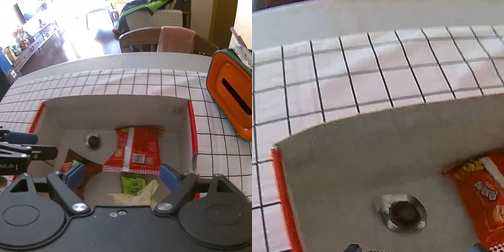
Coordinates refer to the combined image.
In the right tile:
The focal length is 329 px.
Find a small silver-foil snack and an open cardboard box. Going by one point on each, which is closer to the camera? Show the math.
Small silver-foil snack: at (403, 212), depth: about 29.1 cm
Open cardboard box: at (420, 140), depth: about 25.9 cm
Depths: 25.9 < 29.1
Closer: open cardboard box
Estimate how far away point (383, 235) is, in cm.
28.6
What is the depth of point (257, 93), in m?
0.34
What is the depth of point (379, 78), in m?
0.37
